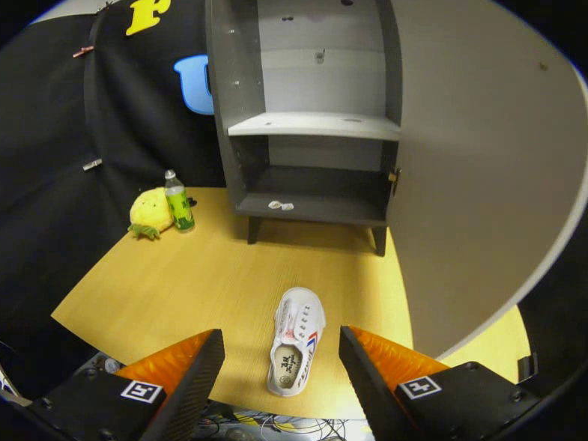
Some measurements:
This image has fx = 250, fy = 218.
The estimated depth of the spot at (273, 224) from the camera is 68.1 cm.
As for the spot at (306, 370) and the spot at (136, 211), the farther away is the spot at (136, 211).
From where the picture was taken, the spot at (198, 320) is about 41.1 cm away.
The scene depth at the spot at (310, 197) is 57.3 cm.
